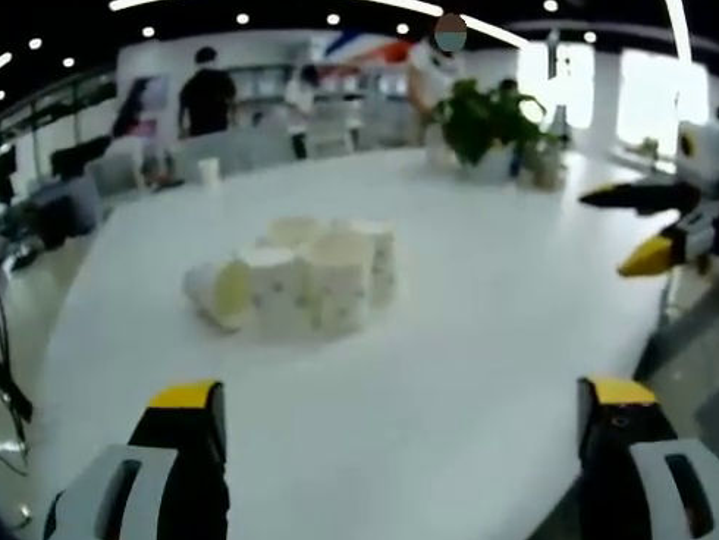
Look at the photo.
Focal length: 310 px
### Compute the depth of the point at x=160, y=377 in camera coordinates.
Roughly 0.275 meters

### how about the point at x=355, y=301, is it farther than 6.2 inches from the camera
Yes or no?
Yes

